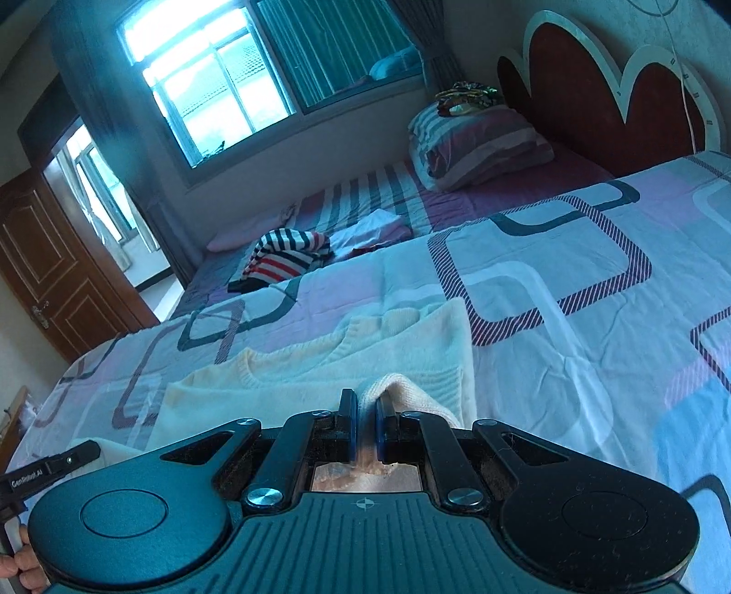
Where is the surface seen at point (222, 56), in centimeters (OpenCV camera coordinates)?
(-88.3, -164.0, 155.0)

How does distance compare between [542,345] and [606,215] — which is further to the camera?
[606,215]

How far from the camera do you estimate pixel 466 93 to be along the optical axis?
3.904 feet

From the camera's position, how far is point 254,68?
1.633 m

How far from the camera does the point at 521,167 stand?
111.6cm

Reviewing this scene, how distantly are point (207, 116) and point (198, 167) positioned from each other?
14.93 inches

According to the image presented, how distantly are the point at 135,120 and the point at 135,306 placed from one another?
1562 millimetres

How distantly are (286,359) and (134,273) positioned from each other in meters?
4.358

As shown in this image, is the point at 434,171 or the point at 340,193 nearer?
the point at 434,171

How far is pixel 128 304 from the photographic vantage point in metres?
2.385

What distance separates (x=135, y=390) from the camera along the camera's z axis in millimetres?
489

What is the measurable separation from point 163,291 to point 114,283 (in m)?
1.109

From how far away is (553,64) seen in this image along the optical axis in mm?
887

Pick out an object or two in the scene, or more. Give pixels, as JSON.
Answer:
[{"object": "door", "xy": [50, 283]}]

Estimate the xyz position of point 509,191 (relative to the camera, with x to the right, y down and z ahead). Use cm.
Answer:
(51.5, -43.6, 105.6)

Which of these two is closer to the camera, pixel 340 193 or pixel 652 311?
pixel 652 311

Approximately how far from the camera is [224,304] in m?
0.592

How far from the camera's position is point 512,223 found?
1.430 ft
